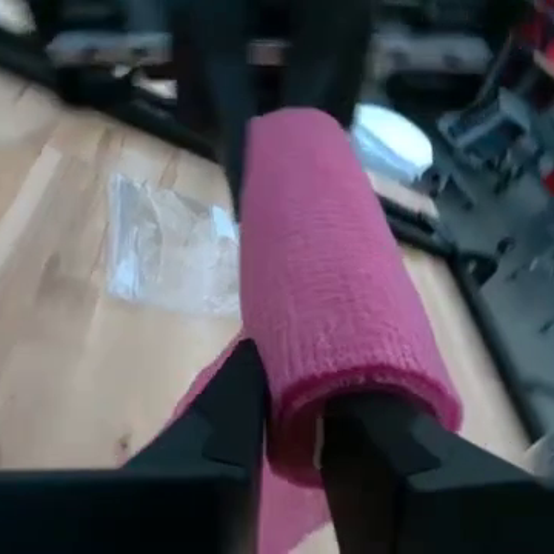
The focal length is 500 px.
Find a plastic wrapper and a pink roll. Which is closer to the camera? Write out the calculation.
Plastic wrapper: pixel (171, 233), depth ~ 46.9 cm
Pink roll: pixel (339, 331), depth ~ 8.7 cm
Compare the depths: 8.7 < 46.9
Closer to the camera: pink roll
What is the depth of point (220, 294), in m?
0.441
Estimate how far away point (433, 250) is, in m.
0.690
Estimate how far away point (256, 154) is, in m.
0.140
